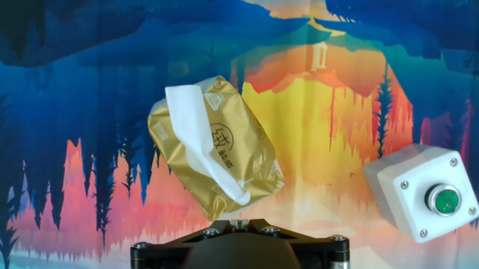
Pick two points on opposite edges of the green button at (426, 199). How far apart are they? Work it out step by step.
True size ≈ 9.7 cm
Opposite edges: (405, 147), (441, 235)
Size in pixels = √((441 - 405)² + (235 - 147)²) = 95 px
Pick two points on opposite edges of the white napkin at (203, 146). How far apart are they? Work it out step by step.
True size ≈ 10.2 cm
Opposite edges: (176, 86), (225, 193)
Size in pixels = √((225 - 176)² + (193 - 86)²) = 118 px
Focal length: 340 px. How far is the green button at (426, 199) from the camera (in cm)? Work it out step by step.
Depth = focal length × true size / size in pixels = 340 × 9.7 / 95 = 34.7 cm
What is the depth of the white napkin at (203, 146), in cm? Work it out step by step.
Depth = focal length × true size / size in pixels = 340 × 10.2 / 118 = 29.4 cm
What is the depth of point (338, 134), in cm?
38.1
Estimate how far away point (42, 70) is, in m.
0.356
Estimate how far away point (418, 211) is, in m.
0.320
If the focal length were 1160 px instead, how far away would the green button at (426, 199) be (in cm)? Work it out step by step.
Depth = focal length × true size / size in pixels = 1160 × 9.7 / 95 = 118.4 cm
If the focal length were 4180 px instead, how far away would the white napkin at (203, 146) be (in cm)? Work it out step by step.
Depth = focal length × true size / size in pixels = 4180 × 10.2 / 118 = 361.3 cm
